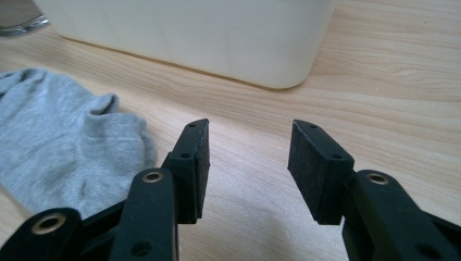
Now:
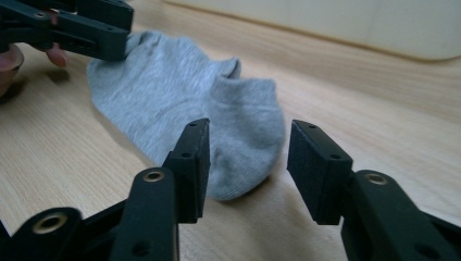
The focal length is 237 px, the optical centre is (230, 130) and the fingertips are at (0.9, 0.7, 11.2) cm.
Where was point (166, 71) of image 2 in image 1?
[47, 107]
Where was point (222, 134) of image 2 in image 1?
[93, 165]
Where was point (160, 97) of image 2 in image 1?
[36, 133]
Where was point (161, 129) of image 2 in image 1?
[32, 166]
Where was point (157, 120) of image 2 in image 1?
[29, 157]
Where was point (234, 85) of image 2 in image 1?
[96, 120]
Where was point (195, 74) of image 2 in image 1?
[74, 110]
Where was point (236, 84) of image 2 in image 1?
[98, 119]
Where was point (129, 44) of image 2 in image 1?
[8, 81]
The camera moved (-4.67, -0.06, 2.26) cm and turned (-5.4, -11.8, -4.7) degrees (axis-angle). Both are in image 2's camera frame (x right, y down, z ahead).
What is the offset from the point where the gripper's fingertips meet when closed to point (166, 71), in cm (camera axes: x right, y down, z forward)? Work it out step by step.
In image 1: (47, 107)
Lens distortion: small
Without the rotation = (47, 107) rotated by (5.4, 11.8, 4.7) degrees = (116, 77)
Parallax in x = 116 - 166 = -50 px
Pixels from centre = 116 - 230 = -114 px
Depth = (focal length * move right - pixels from centre * move ahead) / parallax = (237 * (-4.67) - (-114) * 2.26) / (-50) = (-1106.79 - (-257.64)) / (-50) = -849.15 / (-50) = 17.0 cm
Right of the camera = (x - centre x) * depth / focal length = (166 - 230) * 17.0 / 237 = -4.6 cm
Down from the camera = (y - centre y) * depth / focal length = (71 - 130) * 17.0 / 237 = -4.2 cm
Offset = (right, down, depth) - fingertips = (-4.6, -4.2, 17.0) - (0.9, 0.7, 11.2) = (-5.5, -4.9, 5.8) cm
Between the fingers? no
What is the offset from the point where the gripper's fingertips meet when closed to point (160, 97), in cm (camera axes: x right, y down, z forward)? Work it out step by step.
In image 1: (36, 133)
Lens distortion: small
Without the rotation = (36, 133) rotated by (5.4, 11.8, 4.7) degrees = (107, 99)
Parallax in x = 107 - 160 = -53 px
Pixels from centre = 107 - 230 = -123 px
Depth = (focal length * move right - pixels from centre * move ahead) / parallax = (237 * (-4.67) - (-123) * 2.26) / (-53) = (-1106.79 - (-277.98)) / (-53) = -828.81 / (-53) = 15.6 cm
Right of the camera = (x - centre x) * depth / focal length = (160 - 230) * 15.6 / 237 = -4.6 cm
Down from the camera = (y - centre y) * depth / focal length = (97 - 130) * 15.6 / 237 = -2.2 cm
Offset = (right, down, depth) - fingertips = (-4.6, -2.2, 15.6) - (0.9, 0.7, 11.2) = (-5.5, -2.9, 4.4) cm
Between the fingers? no
